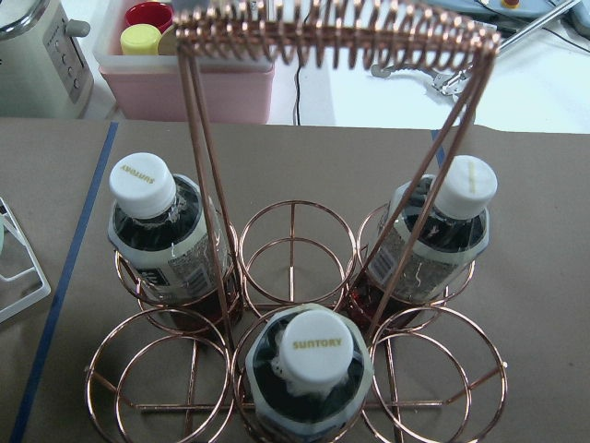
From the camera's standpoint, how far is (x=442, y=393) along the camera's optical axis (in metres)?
0.375

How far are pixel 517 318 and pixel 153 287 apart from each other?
1.114 feet

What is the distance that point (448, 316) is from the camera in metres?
0.413

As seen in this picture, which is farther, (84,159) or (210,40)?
(84,159)

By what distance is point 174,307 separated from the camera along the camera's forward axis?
11.54 inches

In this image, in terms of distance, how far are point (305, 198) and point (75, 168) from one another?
0.265 metres

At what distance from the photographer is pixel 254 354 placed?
213mm

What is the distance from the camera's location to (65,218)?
17.84 inches

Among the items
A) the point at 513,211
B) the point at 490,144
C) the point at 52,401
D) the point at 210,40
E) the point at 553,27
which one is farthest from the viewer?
the point at 553,27

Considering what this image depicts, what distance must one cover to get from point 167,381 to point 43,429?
102mm

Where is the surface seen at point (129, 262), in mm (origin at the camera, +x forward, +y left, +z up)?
(249, 96, -22)

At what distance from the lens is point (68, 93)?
23.73 inches

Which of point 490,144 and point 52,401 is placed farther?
point 490,144

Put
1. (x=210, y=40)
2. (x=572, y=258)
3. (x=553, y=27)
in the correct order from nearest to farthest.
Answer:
(x=210, y=40)
(x=572, y=258)
(x=553, y=27)

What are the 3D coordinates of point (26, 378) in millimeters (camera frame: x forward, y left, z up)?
(366, 231, -133)

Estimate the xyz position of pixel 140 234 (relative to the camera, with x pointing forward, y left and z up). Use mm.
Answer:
(237, 86, -6)

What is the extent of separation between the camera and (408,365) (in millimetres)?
386

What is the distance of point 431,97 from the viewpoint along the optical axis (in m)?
0.732

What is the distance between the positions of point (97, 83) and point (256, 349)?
0.625 m

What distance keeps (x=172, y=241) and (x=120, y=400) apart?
200 mm

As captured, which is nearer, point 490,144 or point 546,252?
point 546,252

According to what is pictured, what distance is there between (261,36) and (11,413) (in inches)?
15.22

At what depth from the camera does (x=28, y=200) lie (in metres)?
0.463
